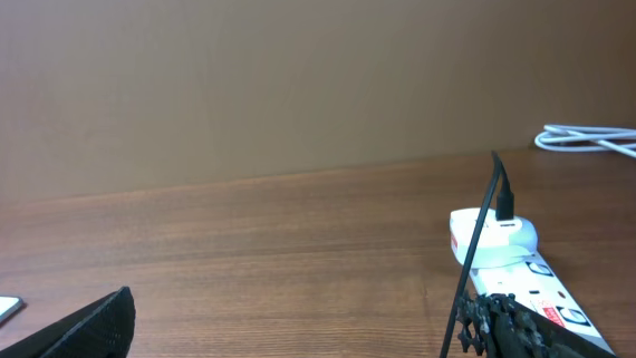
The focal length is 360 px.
depth to the socket located at 519,270 - 31.5 centimetres.
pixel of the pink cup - No pink cup in view.
coil pixel - 614,143
depth to the point at 627,228 - 38.4 centimetres.
the point at 350,79 depth value - 57.1 centimetres.
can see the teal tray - No.
depth to the charger - 32.5 centimetres.
